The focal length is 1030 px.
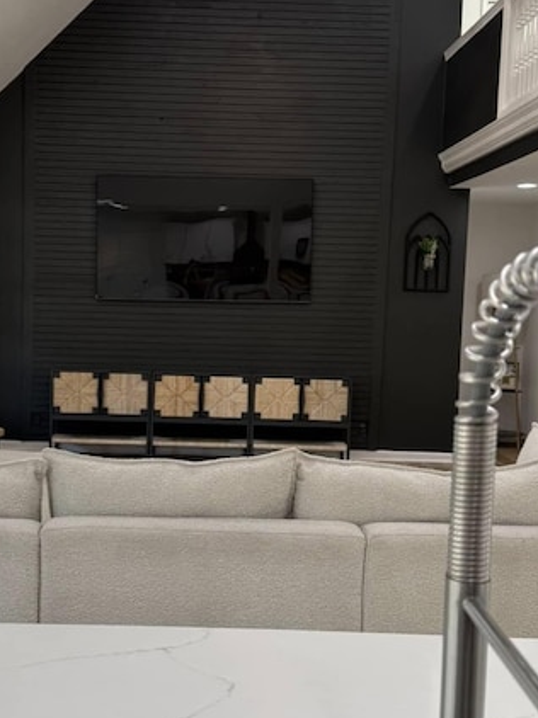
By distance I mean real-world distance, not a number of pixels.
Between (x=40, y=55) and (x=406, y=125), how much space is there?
299 cm

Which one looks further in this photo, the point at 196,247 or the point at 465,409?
the point at 196,247

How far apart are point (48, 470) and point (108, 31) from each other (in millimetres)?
6152

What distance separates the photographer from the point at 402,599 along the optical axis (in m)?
2.81

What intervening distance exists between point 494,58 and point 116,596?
553 centimetres

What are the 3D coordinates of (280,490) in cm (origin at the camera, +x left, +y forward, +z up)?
(-3, 291, -37)

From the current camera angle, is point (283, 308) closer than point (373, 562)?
No

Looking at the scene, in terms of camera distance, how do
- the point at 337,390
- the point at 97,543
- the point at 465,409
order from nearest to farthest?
the point at 465,409
the point at 97,543
the point at 337,390

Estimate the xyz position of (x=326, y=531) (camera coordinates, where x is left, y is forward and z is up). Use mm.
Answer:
(-153, 2803, -468)

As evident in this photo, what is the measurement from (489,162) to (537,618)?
16.5 ft

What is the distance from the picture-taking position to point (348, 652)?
1317mm

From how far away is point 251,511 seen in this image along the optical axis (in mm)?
2883

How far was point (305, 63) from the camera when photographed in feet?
27.4

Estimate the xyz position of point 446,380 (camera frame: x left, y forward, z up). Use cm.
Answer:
(-146, 863, -18)

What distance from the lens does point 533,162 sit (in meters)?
6.97

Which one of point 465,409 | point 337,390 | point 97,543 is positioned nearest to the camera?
point 465,409

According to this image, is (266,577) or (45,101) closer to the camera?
(266,577)

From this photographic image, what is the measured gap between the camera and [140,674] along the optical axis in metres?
1.21

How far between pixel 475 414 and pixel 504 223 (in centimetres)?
1037

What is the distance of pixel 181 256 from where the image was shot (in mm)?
8342

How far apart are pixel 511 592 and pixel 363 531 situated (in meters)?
0.43

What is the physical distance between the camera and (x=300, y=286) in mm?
8431

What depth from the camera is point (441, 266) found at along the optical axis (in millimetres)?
8508
